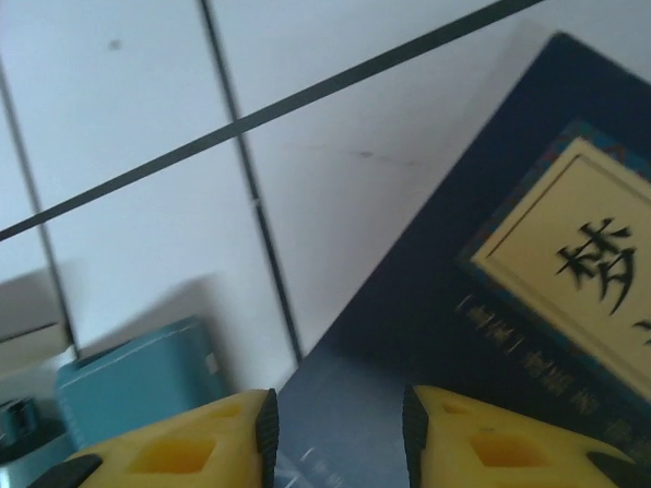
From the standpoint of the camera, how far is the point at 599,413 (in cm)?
8.2

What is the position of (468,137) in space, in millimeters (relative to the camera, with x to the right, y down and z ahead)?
(32, -24, 96)

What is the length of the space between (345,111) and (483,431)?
0.254 feet

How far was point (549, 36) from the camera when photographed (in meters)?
0.087

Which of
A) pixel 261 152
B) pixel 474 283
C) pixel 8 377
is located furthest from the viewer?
pixel 8 377

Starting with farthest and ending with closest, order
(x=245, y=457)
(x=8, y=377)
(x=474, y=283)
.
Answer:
(x=8, y=377) > (x=474, y=283) > (x=245, y=457)

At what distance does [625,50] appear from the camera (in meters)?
0.082

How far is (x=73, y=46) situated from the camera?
0.486 feet

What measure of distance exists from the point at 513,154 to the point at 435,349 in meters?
0.044

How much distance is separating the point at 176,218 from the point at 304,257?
0.153 ft

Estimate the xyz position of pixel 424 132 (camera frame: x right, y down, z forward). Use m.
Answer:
(0.023, -0.026, 0.100)

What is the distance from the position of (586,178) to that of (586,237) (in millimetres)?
11

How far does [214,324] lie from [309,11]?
92 mm

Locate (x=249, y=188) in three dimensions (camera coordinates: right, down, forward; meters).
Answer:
(-0.022, -0.016, 0.123)

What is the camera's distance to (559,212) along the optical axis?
0.081 meters

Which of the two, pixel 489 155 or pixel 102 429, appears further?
pixel 102 429

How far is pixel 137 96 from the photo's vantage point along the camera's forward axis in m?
0.138

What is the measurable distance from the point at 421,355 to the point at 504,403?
0.020 m

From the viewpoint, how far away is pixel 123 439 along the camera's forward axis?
68mm

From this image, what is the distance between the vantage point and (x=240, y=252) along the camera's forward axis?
4.99 inches

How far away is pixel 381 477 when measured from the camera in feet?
0.340

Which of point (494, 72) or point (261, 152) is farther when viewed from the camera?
point (261, 152)

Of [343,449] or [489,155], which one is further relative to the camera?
[343,449]
